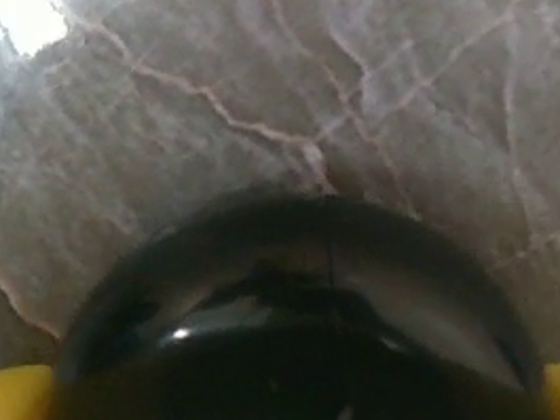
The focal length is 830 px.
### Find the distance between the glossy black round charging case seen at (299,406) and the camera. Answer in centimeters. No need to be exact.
7cm

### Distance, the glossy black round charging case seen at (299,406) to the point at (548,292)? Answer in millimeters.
32mm

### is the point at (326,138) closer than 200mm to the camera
yes

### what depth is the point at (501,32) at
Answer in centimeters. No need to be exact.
8cm

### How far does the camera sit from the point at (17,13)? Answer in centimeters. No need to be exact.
8cm

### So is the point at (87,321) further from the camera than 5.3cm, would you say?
yes

